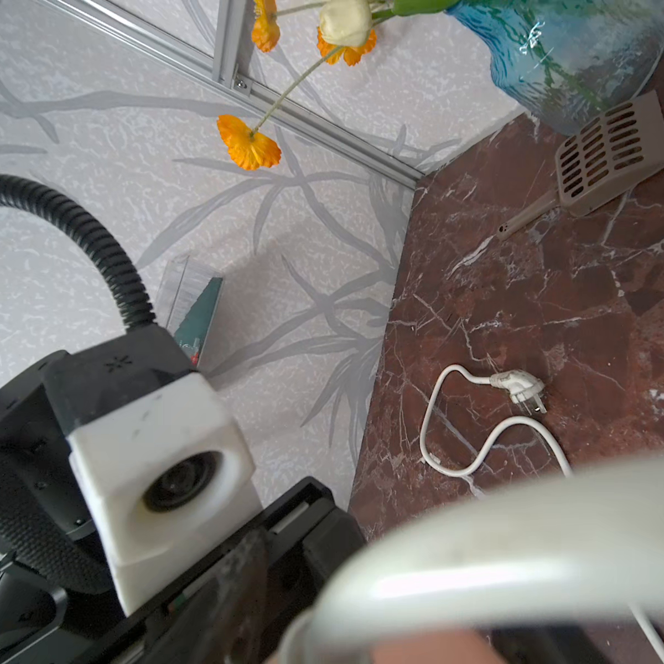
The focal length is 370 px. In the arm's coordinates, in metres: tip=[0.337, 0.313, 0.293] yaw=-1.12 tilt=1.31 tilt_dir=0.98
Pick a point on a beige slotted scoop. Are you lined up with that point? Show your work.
Beige slotted scoop: pixel (618, 150)
Going straight down, the gripper lands at: (374, 547)
Error right in the picture ≈ 0.004 m
Error up in the picture ≈ 0.317 m
Picture right, in the arm's axes = (cos(yaw), sin(yaw)) = (cos(-1.12), sin(-1.12)) = (0.436, -0.900)
Picture up, in the arm's axes = (-sin(yaw), cos(yaw)) = (0.900, 0.436)
Move = error right × picture right + error up × picture up = 0.004 × (0.436, -0.900) + 0.317 × (0.900, 0.436) = (0.287, 0.135) m
Goal = tip + move = (0.337, 0.313) + (0.287, 0.135) = (0.624, 0.448) m
Distance to move = √(0.287² + 0.135²) = 0.317 m
Lined up (within 0.02 m)? 0.317 ≥ 0.02, so no
